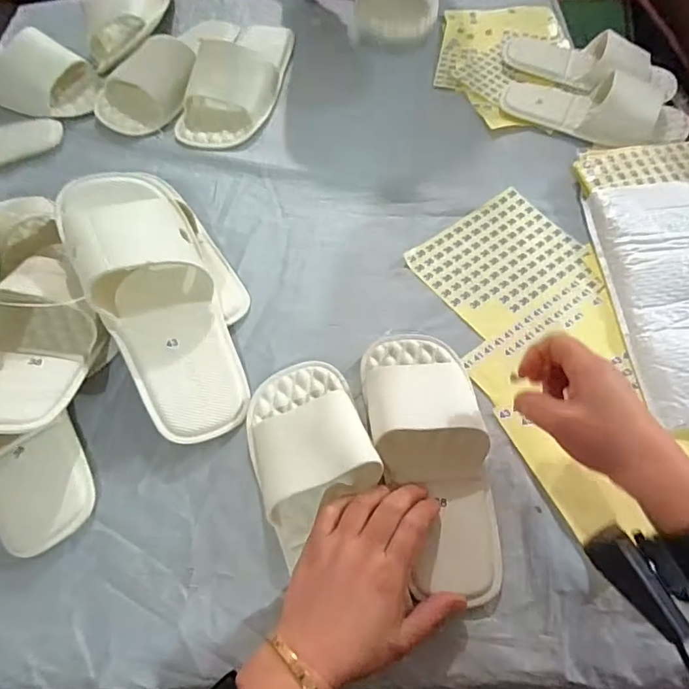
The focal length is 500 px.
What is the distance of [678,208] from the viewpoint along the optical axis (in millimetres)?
526

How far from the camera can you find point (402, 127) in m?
0.65

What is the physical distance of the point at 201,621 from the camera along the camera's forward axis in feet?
1.25

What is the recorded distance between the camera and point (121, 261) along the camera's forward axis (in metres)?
0.44

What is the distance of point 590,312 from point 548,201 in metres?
0.16

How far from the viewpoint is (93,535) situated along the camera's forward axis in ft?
1.35

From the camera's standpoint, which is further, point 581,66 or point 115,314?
point 581,66

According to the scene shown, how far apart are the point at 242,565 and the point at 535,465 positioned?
0.842ft

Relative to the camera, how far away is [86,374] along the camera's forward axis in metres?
0.45

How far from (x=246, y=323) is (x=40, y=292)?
0.605ft

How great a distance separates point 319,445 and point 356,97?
51.0 centimetres

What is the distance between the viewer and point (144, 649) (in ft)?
1.23

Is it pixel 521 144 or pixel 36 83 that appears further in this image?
pixel 36 83

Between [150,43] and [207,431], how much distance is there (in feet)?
1.82

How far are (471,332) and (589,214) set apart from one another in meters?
0.21

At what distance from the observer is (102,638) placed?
37.7 cm

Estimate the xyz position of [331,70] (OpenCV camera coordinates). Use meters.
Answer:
(-0.018, -0.393, 0.716)

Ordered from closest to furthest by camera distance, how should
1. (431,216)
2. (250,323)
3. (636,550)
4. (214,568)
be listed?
(636,550) < (214,568) < (250,323) < (431,216)

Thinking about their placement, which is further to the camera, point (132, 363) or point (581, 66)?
point (581, 66)

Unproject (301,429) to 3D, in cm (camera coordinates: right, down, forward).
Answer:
(-3.6, 7.0, 41.0)

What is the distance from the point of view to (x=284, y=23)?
0.79m

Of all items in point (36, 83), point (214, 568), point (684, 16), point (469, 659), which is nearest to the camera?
point (469, 659)

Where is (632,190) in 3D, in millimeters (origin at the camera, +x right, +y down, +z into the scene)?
(317, -169, 547)
